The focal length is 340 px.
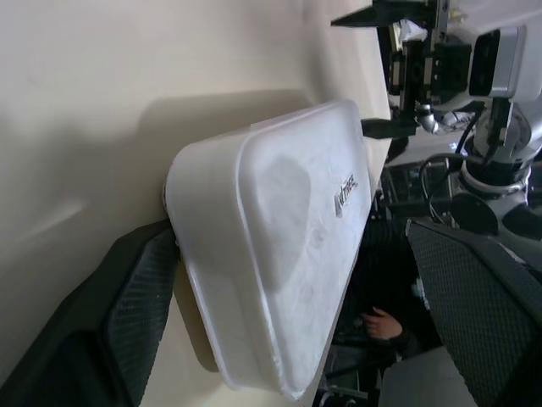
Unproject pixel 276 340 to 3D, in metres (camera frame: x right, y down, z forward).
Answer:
(0.002, 0.037, 0.092)

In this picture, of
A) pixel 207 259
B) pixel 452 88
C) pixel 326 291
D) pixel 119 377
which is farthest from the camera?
pixel 452 88

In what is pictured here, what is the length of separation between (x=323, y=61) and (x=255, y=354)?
0.803ft

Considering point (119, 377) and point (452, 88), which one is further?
point (452, 88)

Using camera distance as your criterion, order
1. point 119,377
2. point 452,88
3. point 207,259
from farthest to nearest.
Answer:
1. point 452,88
2. point 207,259
3. point 119,377

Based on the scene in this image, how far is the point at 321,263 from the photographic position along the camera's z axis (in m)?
0.122

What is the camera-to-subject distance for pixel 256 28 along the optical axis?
6.80 inches

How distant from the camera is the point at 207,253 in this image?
0.284ft

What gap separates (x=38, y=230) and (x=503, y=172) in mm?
419

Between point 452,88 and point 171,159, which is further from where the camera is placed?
point 452,88

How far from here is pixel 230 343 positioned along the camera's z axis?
9.6 cm

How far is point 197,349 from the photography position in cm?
10.9

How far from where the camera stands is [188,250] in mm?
87

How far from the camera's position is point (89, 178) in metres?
0.082

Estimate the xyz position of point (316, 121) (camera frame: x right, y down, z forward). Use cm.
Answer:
(1.8, -3.2, 13.0)

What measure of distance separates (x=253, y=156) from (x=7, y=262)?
57 millimetres

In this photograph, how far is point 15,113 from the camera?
0.222 ft

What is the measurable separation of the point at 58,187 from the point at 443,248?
93 millimetres

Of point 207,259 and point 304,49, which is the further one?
point 304,49

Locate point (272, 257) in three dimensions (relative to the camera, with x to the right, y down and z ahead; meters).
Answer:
(0.000, 0.014, 0.088)

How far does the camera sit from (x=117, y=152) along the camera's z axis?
8.9 centimetres

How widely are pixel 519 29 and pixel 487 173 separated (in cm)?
20.8
